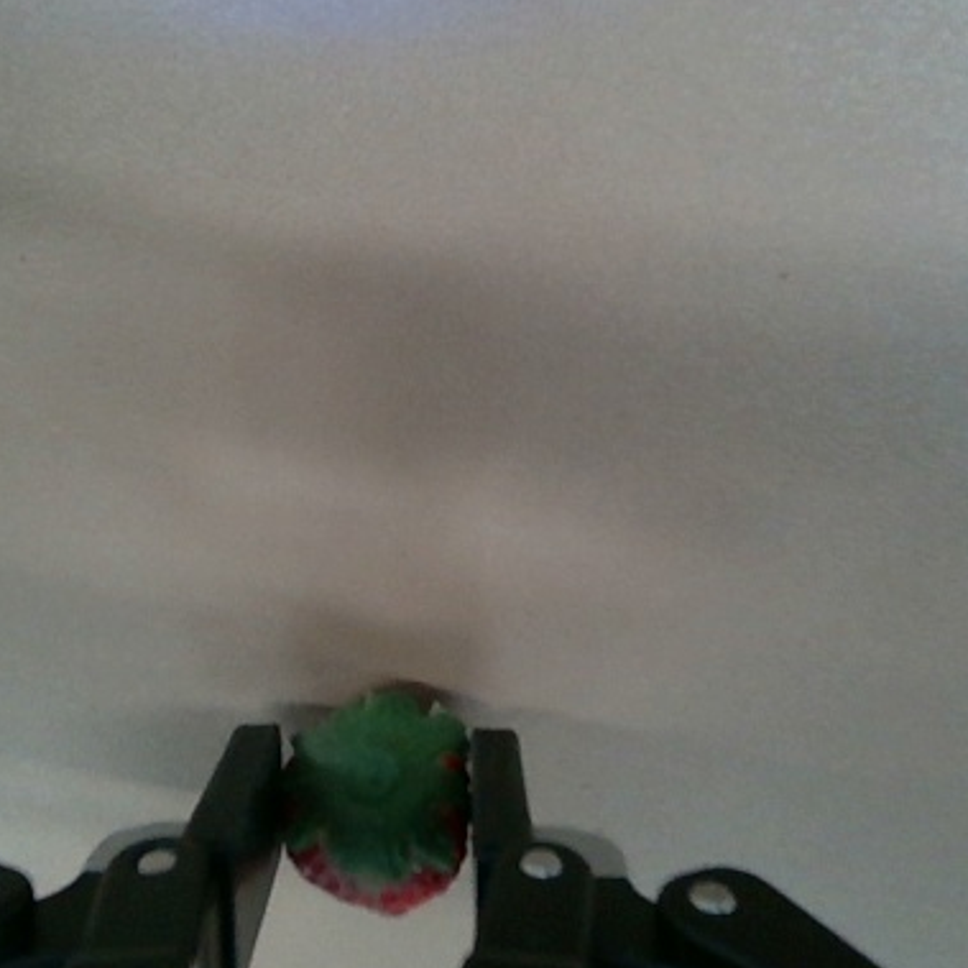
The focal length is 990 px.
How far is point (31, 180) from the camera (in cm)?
12.9
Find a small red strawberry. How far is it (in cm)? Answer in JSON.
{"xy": [374, 782], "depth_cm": 14.2}
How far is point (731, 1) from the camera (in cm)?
12.3
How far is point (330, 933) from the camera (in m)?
0.177
